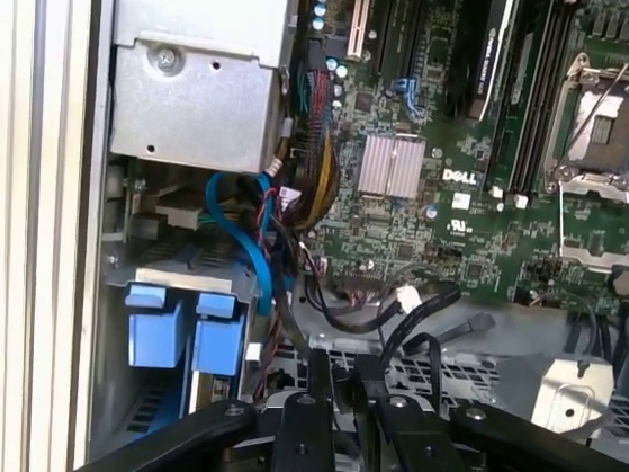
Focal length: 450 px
Seen from the camera, the point at column 607, row 141 lies at a depth of 0.336 m.
The direct distance between the point at column 47, row 35 and the point at column 129, row 220 works out to 0.084 m.
The straight-line distance between the point at column 82, row 297 and the point at column 607, row 141 is 0.366 m.
Of the point at column 320, row 147 and the point at column 47, row 35, nearest the camera position is the point at column 47, row 35.
The point at column 129, row 220 has a depth from the camera of 0.211 m.
From the lens, the point at column 82, row 297 is about 0.193 m away.
Seen from the camera, the point at column 533, row 107 lies at a depth of 0.319 m.
In camera coordinates, the point at column 586, row 363 has a depth of 0.284 m.
